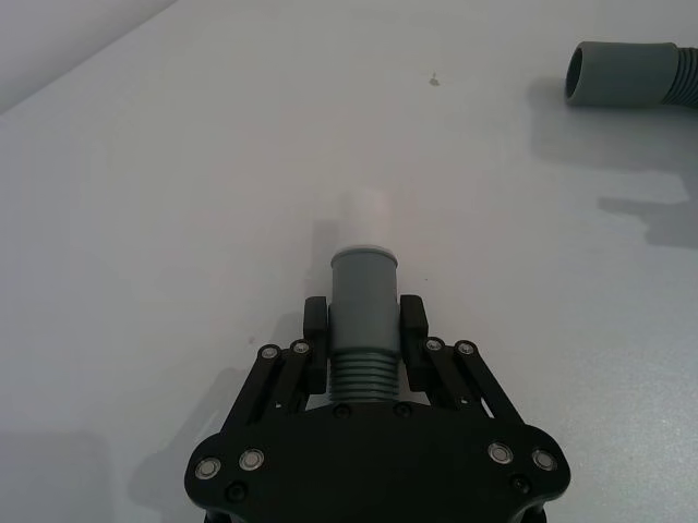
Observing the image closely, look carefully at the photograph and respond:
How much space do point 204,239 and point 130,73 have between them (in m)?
0.102

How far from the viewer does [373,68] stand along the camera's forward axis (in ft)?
0.713

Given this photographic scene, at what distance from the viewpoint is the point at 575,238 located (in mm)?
177

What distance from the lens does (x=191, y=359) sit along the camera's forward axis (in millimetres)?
145

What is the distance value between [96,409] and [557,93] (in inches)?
9.77

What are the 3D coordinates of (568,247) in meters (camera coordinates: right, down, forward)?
(0.090, -0.006, 0.175)

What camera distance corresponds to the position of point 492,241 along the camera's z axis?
0.173 meters

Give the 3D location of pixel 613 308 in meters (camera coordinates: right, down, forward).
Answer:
(0.102, 0.018, 0.163)

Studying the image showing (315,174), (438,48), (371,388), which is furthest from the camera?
(438,48)

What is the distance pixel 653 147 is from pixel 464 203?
11.0cm

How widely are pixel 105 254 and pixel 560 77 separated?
0.775 feet

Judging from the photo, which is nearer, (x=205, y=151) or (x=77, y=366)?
(x=77, y=366)

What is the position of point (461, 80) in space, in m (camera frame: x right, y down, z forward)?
(0.058, -0.094, 0.219)

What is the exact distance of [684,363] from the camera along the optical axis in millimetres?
154

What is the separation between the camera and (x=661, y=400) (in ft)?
0.485

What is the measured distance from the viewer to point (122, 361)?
142 millimetres

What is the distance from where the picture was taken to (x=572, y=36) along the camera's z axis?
0.248 metres

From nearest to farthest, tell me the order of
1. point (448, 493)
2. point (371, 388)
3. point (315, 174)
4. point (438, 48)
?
1. point (448, 493)
2. point (371, 388)
3. point (315, 174)
4. point (438, 48)

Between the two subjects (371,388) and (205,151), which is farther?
(205,151)

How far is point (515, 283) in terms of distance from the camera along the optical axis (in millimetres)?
164

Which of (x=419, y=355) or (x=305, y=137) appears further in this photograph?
(x=305, y=137)

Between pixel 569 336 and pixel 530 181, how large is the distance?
72 millimetres

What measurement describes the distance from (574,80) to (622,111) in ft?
0.098
